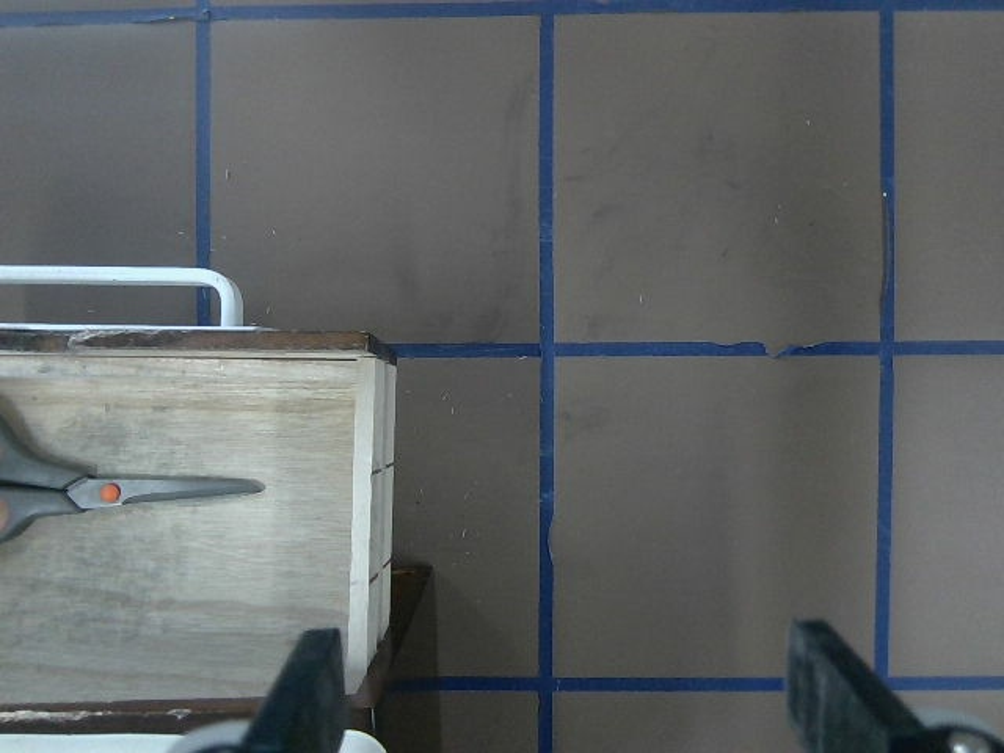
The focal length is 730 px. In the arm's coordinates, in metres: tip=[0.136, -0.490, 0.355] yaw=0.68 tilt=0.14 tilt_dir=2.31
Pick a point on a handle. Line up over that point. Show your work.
Handle: at (11, 273)
Where the gripper would land: (532, 480)
Error right in the image ≈ -0.264 m
Error up in the image ≈ 0.126 m
Image right, in the arm's axes = (cos(yaw), sin(yaw)) = (cos(0.68), sin(0.68)) = (0.778, 0.629)
Image up, in the arm's axes = (-sin(yaw), cos(yaw)) = (-0.629, 0.778)
Move = error right · image right + error up · image up = -0.264 · (0.778, 0.629) + 0.126 · (-0.629, 0.778) = (-0.285, -0.068) m
Target = tip + move = (0.136, -0.490) + (-0.285, -0.068) = (-0.149, -0.558) m
Distance to move = √((-0.285)² + (-0.068)²) = 0.293 m
Lined up before the move (within 0.02 m)? 0.293 ≥ 0.02, so no
